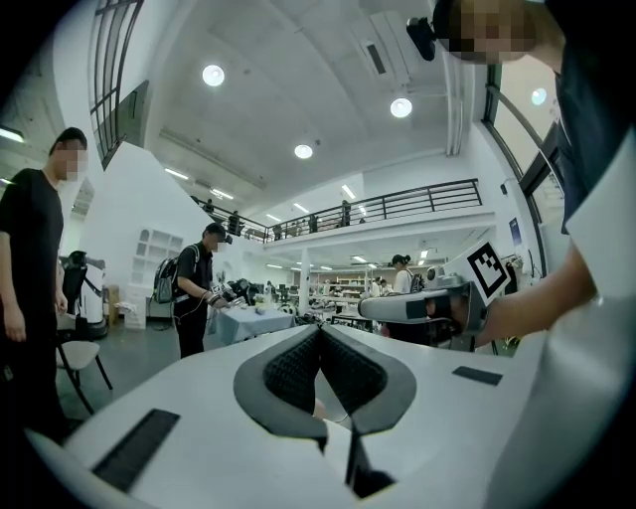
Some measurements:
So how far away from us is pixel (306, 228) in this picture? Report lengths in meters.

about 6.63 m

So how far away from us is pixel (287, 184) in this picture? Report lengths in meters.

about 7.02 m

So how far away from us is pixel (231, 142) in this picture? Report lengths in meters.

about 4.69 m

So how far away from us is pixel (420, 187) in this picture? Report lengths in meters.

about 3.99 m

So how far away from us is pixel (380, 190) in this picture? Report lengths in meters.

about 4.94 m

